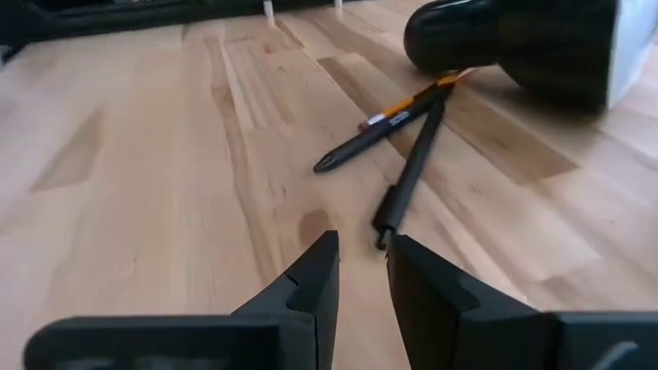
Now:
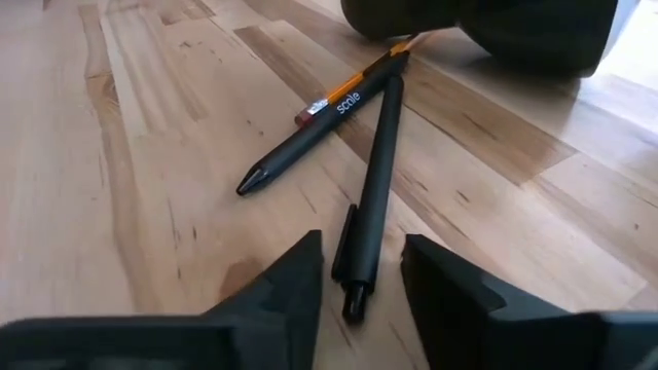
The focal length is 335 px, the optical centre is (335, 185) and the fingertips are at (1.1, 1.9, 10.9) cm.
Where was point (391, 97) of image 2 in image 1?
[432, 116]
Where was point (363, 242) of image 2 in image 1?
[394, 205]
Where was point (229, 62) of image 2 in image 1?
[312, 83]
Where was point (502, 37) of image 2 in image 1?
[530, 76]
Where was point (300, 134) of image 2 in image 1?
[360, 137]
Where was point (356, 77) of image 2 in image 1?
[408, 100]
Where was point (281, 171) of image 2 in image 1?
[344, 160]
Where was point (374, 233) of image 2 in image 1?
[403, 201]
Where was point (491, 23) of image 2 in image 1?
[522, 65]
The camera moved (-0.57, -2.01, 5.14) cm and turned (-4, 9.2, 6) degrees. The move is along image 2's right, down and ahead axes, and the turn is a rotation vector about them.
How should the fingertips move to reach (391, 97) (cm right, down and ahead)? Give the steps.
In image 1: (432, 116)
Lens distortion: small
Corrected for the turn = (432, 116) rotated by (4, -9.2, -6) degrees = (368, 87)
Parallax in x = 368 - 391 = -23 px
Pixels from centre = 368 - 335 = 33 px
Depth = (focal length * move right - pixels from centre * move ahead) / parallax = (335 * (-0.57) - 33 * 5.14) / (-23) = (-190.95 - 169.62) / (-23) = -360.57 / (-23) = 15.7 cm
Right of the camera = (x - centre x) * depth / focal length = (391 - 335) * 15.7 / 335 = 2.6 cm
Down from the camera = (y - centre y) * depth / focal length = (97 - 185) * 15.7 / 335 = -4.1 cm
Offset = (right, down, depth) - fingertips = (2.6, -4.1, 15.7) - (1.1, 1.9, 10.9) = (1.5, -6.0, 4.8) cm
Between the fingers? no
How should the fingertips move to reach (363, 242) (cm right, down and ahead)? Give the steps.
In image 1: (394, 205)
Lens distortion: small
Corrected for the turn = (394, 205) rotated by (4, -9.2, -6) degrees = (340, 178)
Parallax in y = 178 - 242 = -64 px
Pixels from centre = 178 - 185 = -7 px
Depth = (focal length * move down - pixels from centre * move ahead) / parallax = (335 * (-2.01) - (-7) * 5.14) / (-64) = (-673.35 - (-35.98)) / (-64) = -637.37 / (-64) = 10.0 cm
Right of the camera = (x - centre x) * depth / focal length = (363 - 335) * 10.0 / 335 = 0.8 cm
Down from the camera = (y - centre y) * depth / focal length = (242 - 185) * 10.0 / 335 = 1.7 cm
Offset = (right, down, depth) - fingertips = (0.8, 1.7, 10.0) - (1.1, 1.9, 10.9) = (-0.3, -0.2, -0.9) cm
Between the fingers? yes
